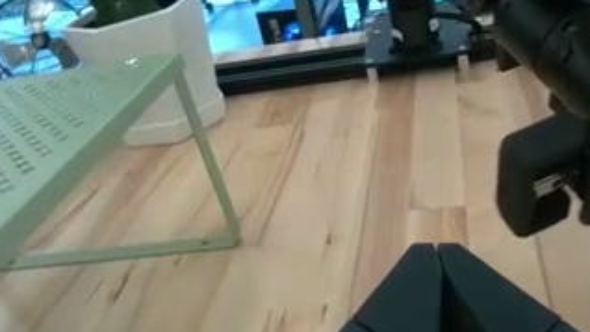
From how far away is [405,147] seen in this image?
56.8cm

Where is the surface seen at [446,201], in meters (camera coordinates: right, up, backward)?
(0.122, -0.028, -0.471)

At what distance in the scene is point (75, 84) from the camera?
41.3 cm

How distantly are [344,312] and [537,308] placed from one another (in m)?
0.325

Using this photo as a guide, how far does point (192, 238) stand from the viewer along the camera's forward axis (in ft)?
1.709

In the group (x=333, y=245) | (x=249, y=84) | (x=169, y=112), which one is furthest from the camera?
(x=249, y=84)

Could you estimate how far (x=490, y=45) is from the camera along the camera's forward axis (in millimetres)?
702

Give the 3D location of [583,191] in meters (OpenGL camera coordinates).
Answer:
(0.145, -0.013, -0.285)

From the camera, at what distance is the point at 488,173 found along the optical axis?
49.1 cm

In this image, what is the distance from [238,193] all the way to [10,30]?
173.72 inches

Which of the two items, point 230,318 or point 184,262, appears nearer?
point 230,318

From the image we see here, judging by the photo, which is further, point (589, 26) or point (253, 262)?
point (253, 262)

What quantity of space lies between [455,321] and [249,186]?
49.9 centimetres

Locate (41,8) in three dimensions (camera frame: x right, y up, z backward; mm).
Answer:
(-1675, 1059, -4323)

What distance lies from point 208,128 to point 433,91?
26.3 centimetres

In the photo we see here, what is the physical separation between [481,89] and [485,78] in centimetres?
3.5

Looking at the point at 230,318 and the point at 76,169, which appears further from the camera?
the point at 230,318

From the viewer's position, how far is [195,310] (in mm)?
434

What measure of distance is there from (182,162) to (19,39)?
4.111 m

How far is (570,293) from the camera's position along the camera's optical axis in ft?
1.144

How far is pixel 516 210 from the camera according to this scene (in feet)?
0.977

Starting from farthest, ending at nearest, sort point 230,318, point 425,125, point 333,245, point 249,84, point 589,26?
point 249,84 > point 425,125 > point 333,245 > point 230,318 > point 589,26

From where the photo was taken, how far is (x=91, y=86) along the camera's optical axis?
0.400 meters
